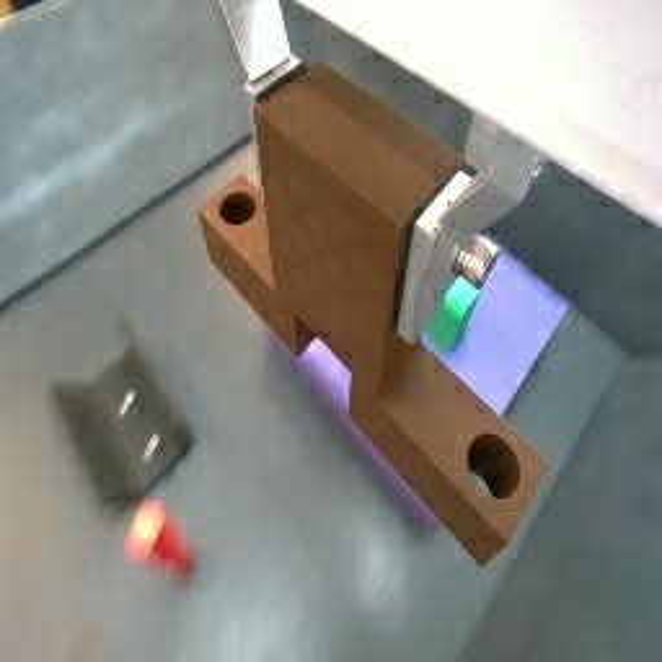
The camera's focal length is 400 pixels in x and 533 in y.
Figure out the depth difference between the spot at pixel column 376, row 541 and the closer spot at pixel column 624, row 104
12.4 inches

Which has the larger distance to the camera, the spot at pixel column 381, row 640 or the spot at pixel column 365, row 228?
the spot at pixel column 381, row 640

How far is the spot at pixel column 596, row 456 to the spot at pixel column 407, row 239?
15.1 inches

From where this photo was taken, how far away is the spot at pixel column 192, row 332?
18.4 inches

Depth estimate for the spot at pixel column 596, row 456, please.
15.2 inches

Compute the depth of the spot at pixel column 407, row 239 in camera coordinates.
4.2 inches

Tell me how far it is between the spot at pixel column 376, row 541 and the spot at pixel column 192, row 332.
10.5 inches

